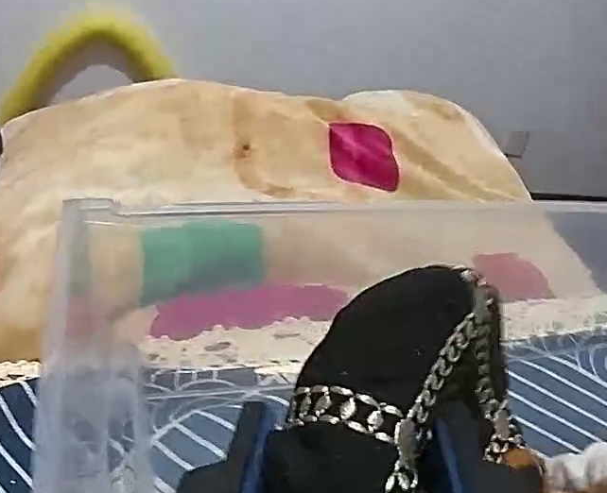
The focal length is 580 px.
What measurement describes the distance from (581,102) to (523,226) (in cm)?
183.9

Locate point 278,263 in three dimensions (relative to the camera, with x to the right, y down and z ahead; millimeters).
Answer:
(-8, 5, 182)

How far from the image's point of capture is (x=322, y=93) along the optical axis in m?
1.549

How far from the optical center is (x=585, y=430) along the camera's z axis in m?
0.205

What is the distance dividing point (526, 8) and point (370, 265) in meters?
1.627

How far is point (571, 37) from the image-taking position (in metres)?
1.596

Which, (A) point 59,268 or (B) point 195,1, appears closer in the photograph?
(A) point 59,268

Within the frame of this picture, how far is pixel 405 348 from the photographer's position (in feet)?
0.372

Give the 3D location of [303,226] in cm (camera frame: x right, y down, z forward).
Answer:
(0.0, -0.6, 17.6)

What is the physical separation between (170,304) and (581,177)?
207.3 centimetres

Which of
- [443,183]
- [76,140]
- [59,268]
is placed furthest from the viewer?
[443,183]

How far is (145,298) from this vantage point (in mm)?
180

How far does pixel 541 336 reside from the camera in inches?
9.35

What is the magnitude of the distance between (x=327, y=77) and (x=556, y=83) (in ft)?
2.496

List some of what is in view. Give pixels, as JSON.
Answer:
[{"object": "clear plastic bin", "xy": [94, 344]}]

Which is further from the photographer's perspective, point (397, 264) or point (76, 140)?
point (76, 140)

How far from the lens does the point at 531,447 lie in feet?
0.648

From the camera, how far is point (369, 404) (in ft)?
0.346
